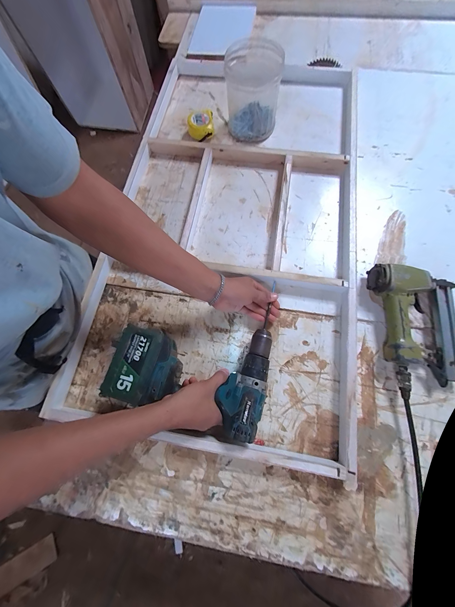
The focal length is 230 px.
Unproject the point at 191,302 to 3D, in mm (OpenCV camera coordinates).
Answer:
(-83, -2, 525)

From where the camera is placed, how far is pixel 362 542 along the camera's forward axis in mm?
381

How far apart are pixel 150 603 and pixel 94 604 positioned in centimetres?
24.3

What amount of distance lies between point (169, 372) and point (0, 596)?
1.65m

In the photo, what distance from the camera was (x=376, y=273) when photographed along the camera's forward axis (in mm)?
472

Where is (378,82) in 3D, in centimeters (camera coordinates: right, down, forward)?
(51.2, -74.9, 76.7)

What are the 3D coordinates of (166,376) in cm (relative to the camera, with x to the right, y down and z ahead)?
(-10.9, 13.1, 40.3)

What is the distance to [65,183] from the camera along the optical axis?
25.9 cm

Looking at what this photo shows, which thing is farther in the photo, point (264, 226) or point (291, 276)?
point (264, 226)

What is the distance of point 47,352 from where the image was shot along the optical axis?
0.39 m

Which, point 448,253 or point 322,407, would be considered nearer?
point 322,407

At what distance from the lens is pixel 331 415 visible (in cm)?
44.0

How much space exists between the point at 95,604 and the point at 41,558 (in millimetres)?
326

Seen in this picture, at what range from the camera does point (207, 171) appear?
24.63 inches

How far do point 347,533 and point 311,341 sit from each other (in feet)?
1.07

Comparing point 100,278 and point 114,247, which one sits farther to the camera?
point 100,278

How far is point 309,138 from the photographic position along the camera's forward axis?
0.67 metres

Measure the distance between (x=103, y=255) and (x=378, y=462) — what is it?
2.321 ft

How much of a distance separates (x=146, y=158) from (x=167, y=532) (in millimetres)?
878

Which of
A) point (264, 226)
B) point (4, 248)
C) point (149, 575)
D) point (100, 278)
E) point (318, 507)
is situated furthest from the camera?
point (149, 575)

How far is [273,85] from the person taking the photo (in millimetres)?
614

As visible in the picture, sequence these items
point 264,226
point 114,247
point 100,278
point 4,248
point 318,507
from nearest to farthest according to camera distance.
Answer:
point 4,248 < point 114,247 < point 318,507 < point 100,278 < point 264,226

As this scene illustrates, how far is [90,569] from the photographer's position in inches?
40.98
